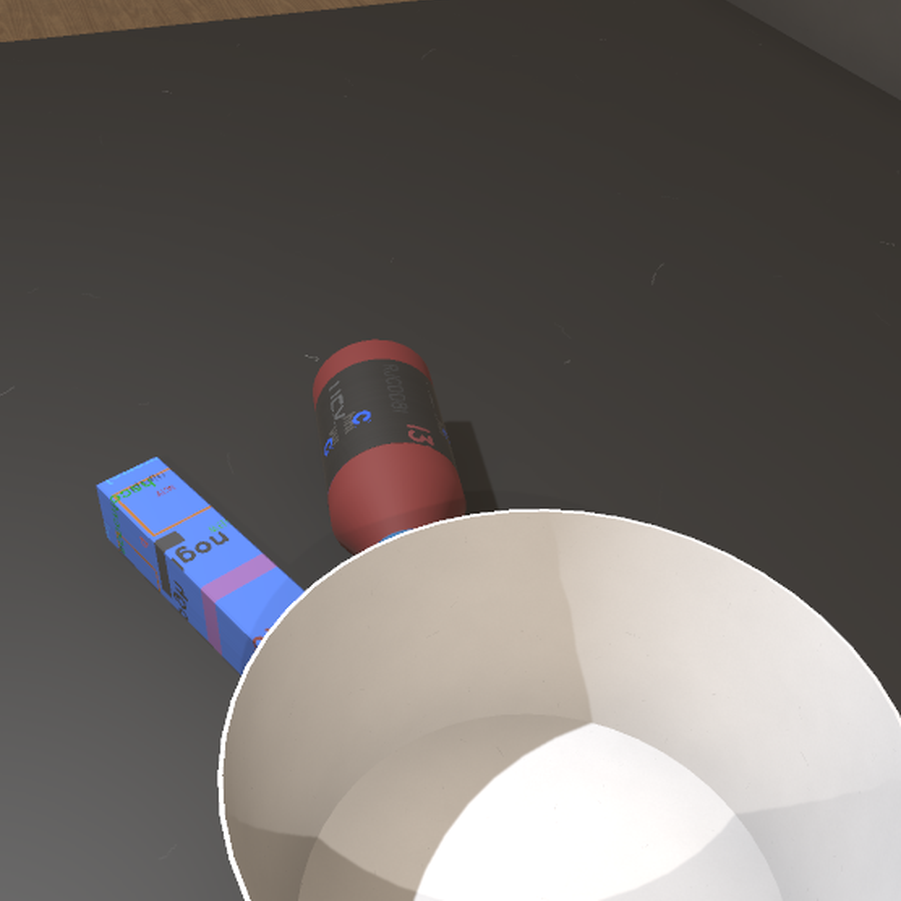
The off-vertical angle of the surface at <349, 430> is 53 degrees.
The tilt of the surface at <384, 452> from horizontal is 10 degrees.
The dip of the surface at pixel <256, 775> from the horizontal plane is 81 degrees.
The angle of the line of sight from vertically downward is 51 degrees.
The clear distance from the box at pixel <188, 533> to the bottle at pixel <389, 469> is 2.2 centimeters.
